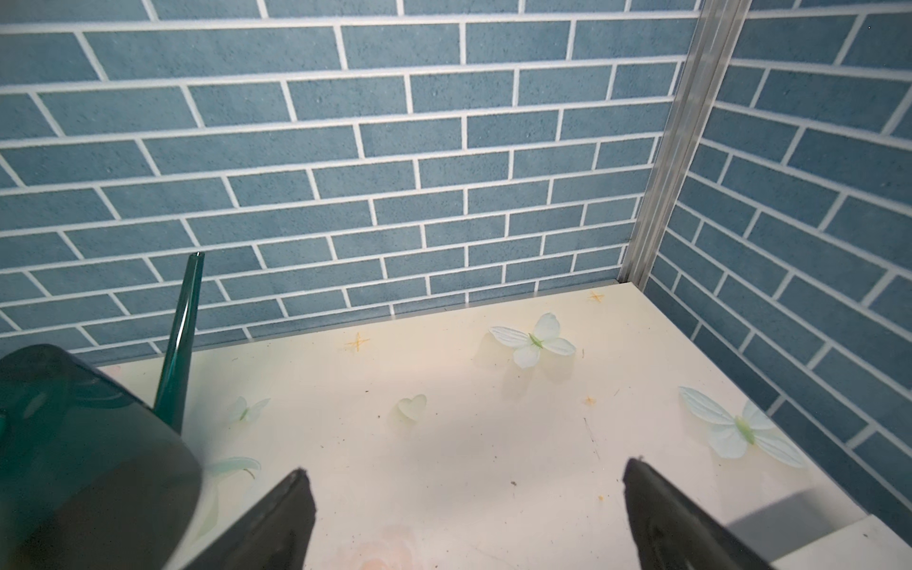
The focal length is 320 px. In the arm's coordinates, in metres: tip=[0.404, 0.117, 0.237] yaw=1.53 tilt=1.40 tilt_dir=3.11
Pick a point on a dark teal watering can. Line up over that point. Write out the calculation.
Dark teal watering can: at (87, 442)
Spot straight below the gripper: below the image
Gap right in the image ≈ -0.236 m
Gap up in the image ≈ 0.060 m
Image right, in the arm's axes = (cos(yaw), sin(yaw)) = (cos(1.53), sin(1.53)) = (0.041, 0.999)
Image up, in the arm's axes = (-sin(yaw), cos(yaw)) = (-0.999, 0.041)
Move = gap right × image right + gap up × image up = -0.236 × (0.041, 0.999) + 0.060 × (-0.999, 0.041) = (-0.070, -0.233) m
Goal = tip + move = (0.404, 0.117) + (-0.070, -0.233) = (0.334, -0.116) m
Length of the move = √((-0.070)² + (-0.233)²) = 0.243 m
Lined up before moving (within 0.02 m)? 0.243 ≥ 0.02, so no
